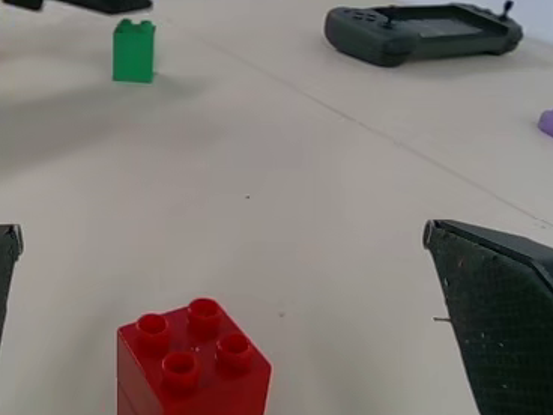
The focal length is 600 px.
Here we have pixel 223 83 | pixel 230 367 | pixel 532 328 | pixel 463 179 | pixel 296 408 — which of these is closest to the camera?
pixel 532 328

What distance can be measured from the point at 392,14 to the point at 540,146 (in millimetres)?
262

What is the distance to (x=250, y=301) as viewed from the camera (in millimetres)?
233

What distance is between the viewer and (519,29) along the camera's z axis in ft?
2.08

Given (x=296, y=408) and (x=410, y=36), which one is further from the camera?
(x=410, y=36)

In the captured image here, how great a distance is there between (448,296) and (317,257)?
0.538 feet

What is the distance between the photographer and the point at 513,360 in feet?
0.27

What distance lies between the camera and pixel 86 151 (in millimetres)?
332

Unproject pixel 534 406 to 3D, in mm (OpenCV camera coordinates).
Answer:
(31, 24, 78)

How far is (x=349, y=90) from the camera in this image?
48.3cm

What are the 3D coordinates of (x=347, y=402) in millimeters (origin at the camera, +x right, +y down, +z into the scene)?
(22, 62, 195)

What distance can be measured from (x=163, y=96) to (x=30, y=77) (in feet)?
0.35

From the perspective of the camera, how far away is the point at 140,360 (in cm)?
15.0

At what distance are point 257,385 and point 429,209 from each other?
189 mm

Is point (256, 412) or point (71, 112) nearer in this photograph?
point (256, 412)

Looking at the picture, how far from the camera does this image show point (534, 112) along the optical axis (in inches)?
18.85

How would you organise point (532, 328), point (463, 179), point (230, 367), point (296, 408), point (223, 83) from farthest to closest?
point (223, 83) → point (463, 179) → point (296, 408) → point (230, 367) → point (532, 328)

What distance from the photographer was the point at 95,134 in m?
0.35

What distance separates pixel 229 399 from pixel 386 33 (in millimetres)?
456

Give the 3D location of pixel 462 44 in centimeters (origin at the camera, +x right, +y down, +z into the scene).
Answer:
(17.9, -15.9, 60.0)

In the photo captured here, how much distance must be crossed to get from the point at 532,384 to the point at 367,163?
0.951 ft

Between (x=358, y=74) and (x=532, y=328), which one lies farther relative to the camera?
(x=358, y=74)

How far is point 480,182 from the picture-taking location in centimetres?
35.6
